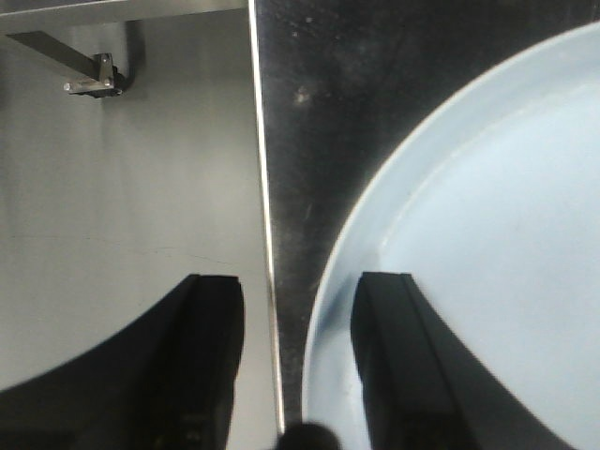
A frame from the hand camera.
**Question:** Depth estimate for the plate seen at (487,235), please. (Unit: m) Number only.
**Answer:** 0.139

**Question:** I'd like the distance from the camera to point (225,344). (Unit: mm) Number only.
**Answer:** 95

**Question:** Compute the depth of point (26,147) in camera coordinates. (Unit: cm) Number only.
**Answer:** 103.1

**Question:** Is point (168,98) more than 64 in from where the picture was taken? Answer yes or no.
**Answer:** No

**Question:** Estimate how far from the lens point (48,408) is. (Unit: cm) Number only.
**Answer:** 6.4

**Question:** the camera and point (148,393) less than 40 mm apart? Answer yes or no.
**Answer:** No

